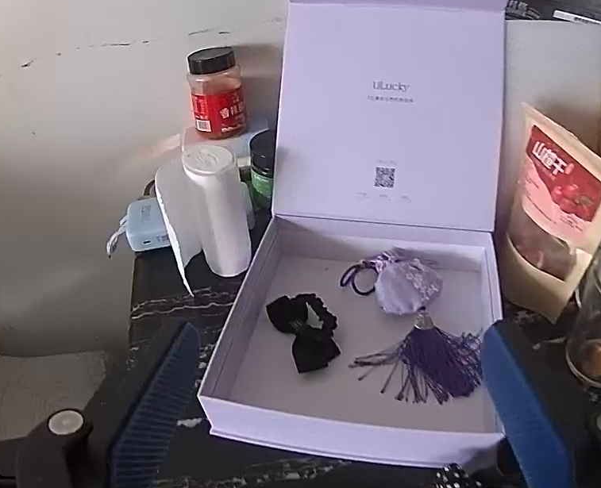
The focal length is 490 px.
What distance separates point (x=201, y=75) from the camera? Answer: 0.570 m.
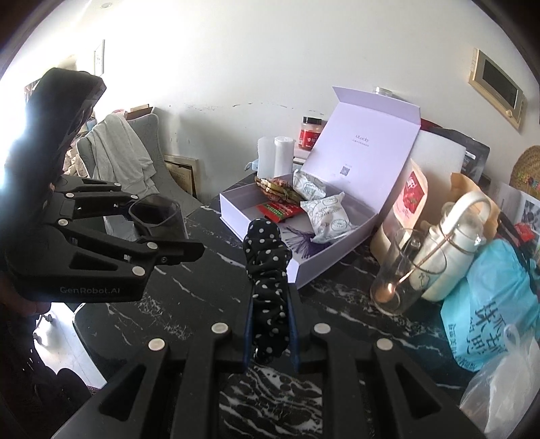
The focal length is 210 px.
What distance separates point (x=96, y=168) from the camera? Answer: 0.610 m.
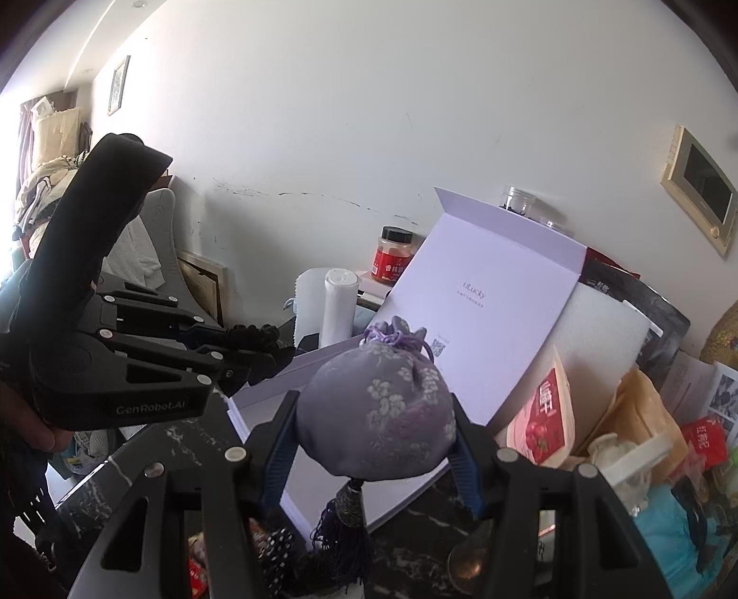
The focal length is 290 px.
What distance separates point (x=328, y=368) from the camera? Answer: 0.111 m.
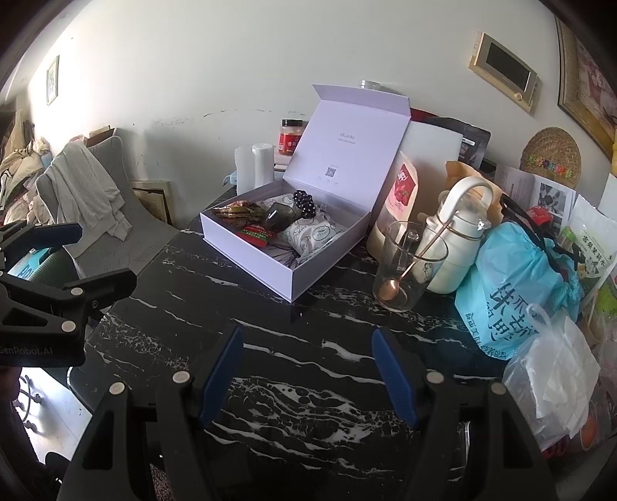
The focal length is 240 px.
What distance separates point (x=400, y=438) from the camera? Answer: 0.197 m.
